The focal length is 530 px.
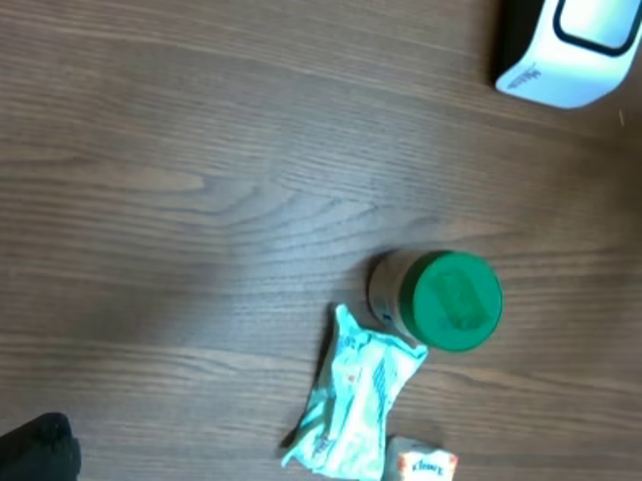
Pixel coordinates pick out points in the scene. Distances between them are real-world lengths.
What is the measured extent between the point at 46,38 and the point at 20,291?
168 mm

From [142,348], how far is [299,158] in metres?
0.177

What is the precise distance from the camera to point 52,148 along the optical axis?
1.167 ft

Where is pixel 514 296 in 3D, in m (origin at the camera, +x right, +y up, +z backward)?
(0.165, -0.048, -0.444)

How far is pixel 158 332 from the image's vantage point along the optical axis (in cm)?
37.1

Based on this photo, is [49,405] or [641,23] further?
[641,23]

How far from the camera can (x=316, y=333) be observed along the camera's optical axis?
400 mm

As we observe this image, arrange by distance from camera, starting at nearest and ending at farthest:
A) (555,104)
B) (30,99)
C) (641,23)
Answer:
(30,99) → (641,23) → (555,104)

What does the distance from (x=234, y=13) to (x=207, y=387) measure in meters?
0.270

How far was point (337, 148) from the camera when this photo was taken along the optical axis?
404 mm

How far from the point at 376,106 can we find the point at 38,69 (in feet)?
0.776

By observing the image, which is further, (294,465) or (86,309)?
(294,465)

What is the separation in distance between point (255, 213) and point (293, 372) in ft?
0.401

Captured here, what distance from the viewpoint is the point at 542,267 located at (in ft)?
1.477

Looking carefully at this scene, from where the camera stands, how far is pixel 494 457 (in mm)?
439

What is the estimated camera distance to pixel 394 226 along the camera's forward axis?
41.6 cm

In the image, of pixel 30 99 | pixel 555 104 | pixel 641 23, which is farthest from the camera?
pixel 555 104

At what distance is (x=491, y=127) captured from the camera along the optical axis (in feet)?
1.438

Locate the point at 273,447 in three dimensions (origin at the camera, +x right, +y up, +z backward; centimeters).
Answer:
(-3.5, -15.6, -39.2)

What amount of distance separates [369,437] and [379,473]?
32 millimetres

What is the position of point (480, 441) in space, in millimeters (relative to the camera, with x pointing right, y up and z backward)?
(135, -170, -436)

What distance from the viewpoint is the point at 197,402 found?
378 mm

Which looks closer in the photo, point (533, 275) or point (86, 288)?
point (86, 288)
